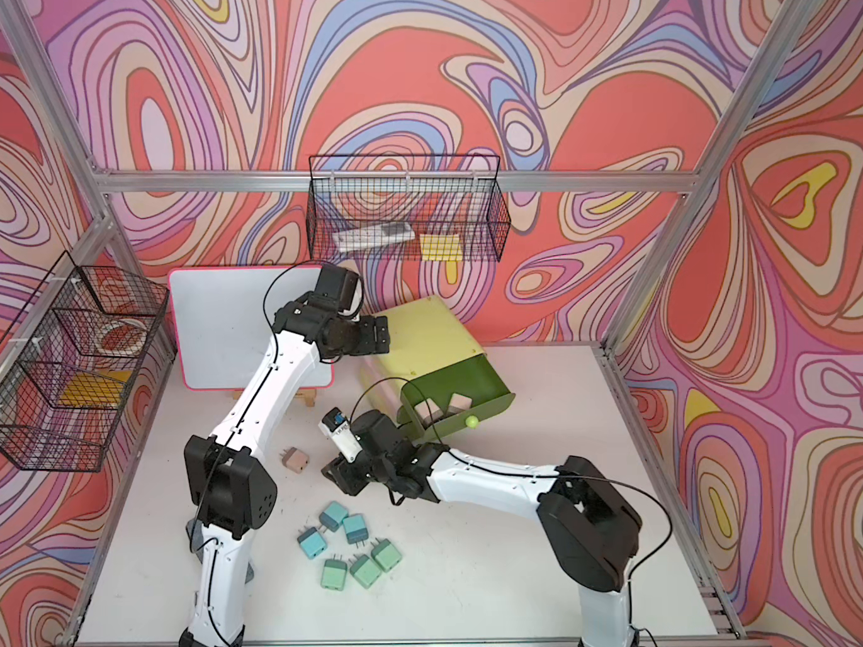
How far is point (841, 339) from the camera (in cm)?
65.7
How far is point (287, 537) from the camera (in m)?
0.904
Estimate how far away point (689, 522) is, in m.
0.964
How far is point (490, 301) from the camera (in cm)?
115.6
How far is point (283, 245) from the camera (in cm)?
104.0
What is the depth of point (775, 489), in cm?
76.0
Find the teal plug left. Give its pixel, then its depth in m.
(310, 539), 0.874 m
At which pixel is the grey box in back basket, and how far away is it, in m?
(387, 232), 0.901 m
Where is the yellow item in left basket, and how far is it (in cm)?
(81, 389), 72.8 cm
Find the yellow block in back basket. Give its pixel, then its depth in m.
(434, 244), 0.923 m
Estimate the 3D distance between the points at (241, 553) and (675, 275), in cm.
104.3
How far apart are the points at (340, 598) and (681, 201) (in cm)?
102.9
